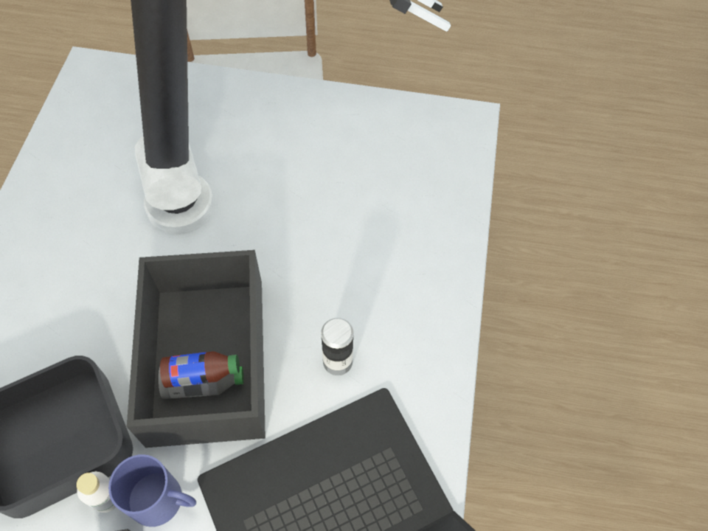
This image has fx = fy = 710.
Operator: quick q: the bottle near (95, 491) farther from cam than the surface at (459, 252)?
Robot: no
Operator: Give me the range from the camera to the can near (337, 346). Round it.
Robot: approx. 4 ft
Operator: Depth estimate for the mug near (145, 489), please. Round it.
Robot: approx. 4 ft
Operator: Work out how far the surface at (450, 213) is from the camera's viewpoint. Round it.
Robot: approx. 5 ft
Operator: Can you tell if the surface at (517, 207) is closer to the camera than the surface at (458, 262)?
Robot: no
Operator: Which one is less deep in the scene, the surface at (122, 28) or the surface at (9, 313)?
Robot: the surface at (9, 313)
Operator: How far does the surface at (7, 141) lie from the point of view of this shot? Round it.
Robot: approx. 9 ft
